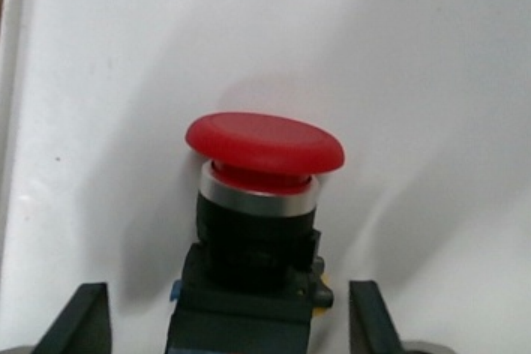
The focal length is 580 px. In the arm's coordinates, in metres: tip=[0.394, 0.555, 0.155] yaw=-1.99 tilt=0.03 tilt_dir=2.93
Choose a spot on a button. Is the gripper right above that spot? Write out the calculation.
Button: pixel (249, 243)
Going straight down, the gripper lands at: (227, 305)
Error right in the image ≈ 0.007 m
Error up in the image ≈ 0.029 m
Image right, in the arm's axes = (cos(yaw), sin(yaw)) = (cos(-1.99), sin(-1.99)) = (-0.407, -0.913)
Image up, in the arm's axes = (-sin(yaw), cos(yaw)) = (0.913, -0.407)
Move = error right × image right + error up × image up = 0.007 × (-0.407, -0.913) + 0.029 × (0.913, -0.407) = (0.024, -0.018) m
New position = tip + move = (0.394, 0.555) + (0.024, -0.018) = (0.418, 0.537) m
Length of the move = √(0.024² + (-0.018)²) = 0.030 m
Lined up (within 0.02 m)? 0.030 ≥ 0.02, so no
